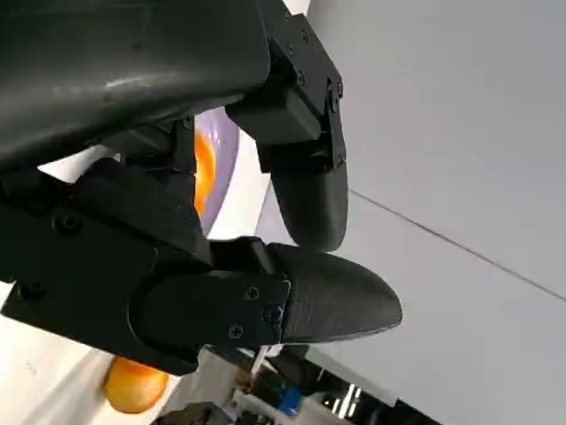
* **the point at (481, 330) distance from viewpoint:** 0.707 m
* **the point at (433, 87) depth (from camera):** 0.580 m
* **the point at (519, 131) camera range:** 0.574 m
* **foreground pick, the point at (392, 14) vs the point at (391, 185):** the point at (392, 14)
